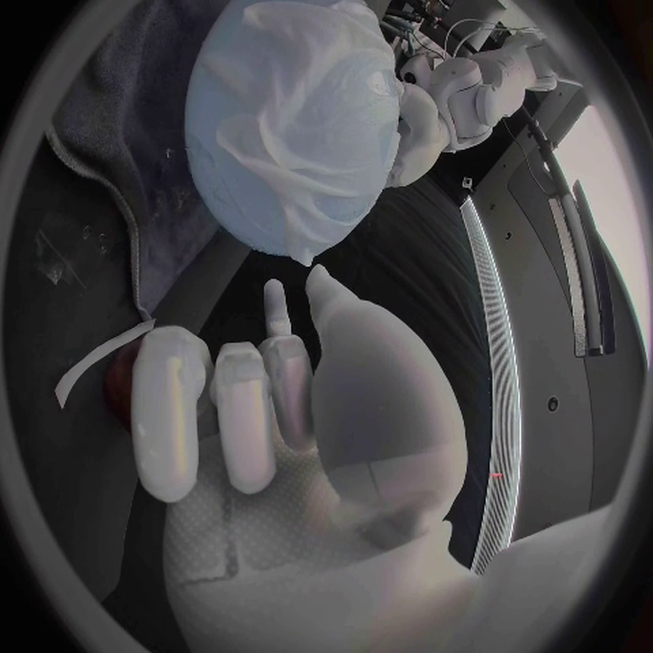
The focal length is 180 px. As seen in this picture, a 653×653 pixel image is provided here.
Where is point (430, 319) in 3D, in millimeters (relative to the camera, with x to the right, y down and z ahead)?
(675, -35, 1020)

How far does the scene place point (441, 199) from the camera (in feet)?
5.844

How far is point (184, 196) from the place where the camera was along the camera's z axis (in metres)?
0.139

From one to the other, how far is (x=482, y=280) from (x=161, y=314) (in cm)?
223.6

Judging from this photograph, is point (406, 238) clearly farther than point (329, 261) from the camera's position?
Yes

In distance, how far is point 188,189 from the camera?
0.139 metres

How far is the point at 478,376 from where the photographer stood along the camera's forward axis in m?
1.035

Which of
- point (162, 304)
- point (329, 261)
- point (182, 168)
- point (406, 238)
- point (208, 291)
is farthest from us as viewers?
point (406, 238)

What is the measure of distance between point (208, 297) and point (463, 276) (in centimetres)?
185.1

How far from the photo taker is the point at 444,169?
1.760 metres

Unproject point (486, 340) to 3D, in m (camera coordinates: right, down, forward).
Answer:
(1.421, 0.101, 1.203)

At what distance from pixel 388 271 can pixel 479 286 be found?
1.281 metres

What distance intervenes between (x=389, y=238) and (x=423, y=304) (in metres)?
0.405

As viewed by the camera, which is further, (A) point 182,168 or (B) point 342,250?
(B) point 342,250

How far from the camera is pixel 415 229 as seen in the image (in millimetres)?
1283

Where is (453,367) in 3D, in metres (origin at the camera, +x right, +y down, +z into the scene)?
(0.831, 0.211, 0.968)

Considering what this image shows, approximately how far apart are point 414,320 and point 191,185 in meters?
1.062

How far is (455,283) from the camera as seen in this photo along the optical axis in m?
1.256

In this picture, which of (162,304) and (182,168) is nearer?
(182,168)

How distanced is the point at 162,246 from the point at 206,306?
6.07 inches

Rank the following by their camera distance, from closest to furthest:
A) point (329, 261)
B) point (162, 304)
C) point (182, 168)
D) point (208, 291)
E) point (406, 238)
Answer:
1. point (182, 168)
2. point (162, 304)
3. point (208, 291)
4. point (329, 261)
5. point (406, 238)

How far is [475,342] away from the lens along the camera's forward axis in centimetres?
113.2

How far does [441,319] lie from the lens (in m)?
1.058
